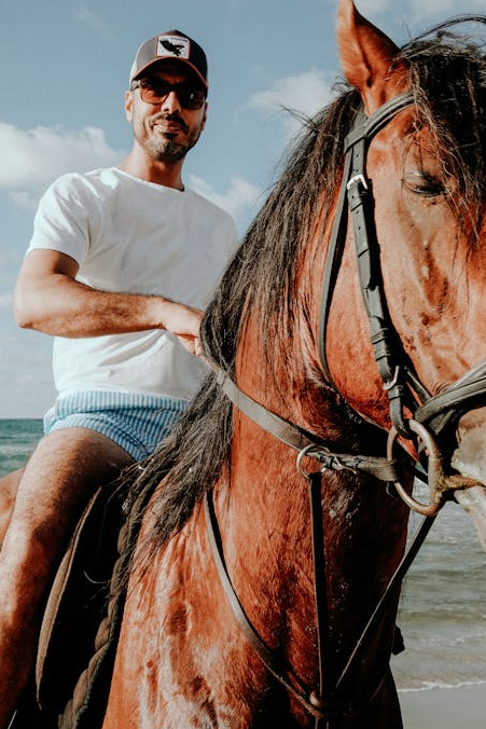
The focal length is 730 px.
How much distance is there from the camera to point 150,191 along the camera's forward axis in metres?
3.05

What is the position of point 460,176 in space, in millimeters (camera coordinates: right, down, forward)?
(399, -346, 1337)

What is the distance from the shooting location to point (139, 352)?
280 cm

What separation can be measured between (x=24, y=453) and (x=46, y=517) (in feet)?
102

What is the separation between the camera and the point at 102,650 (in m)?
2.03

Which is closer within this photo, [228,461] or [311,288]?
[311,288]

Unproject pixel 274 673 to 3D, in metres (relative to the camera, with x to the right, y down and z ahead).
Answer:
(0.07, 0.71, 1.72)

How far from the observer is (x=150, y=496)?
2251 millimetres

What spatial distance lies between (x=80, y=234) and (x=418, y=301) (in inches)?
64.6

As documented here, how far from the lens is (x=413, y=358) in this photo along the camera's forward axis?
54.4 inches

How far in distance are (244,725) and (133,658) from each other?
37 centimetres

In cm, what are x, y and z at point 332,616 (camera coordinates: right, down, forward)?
(21, 58, 171)

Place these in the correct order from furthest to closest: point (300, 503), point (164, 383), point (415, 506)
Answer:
point (164, 383) → point (300, 503) → point (415, 506)

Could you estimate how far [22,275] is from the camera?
2498mm

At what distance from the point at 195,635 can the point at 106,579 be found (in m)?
0.48

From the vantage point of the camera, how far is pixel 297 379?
1657 millimetres

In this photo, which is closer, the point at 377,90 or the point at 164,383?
the point at 377,90

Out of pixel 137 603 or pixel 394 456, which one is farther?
pixel 137 603

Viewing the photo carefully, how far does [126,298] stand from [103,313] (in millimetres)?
86

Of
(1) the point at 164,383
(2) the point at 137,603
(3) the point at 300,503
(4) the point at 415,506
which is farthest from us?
(1) the point at 164,383

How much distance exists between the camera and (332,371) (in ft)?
5.08

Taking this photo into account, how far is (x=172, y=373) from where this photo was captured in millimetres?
2768

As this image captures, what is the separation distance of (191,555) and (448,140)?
1.21 m
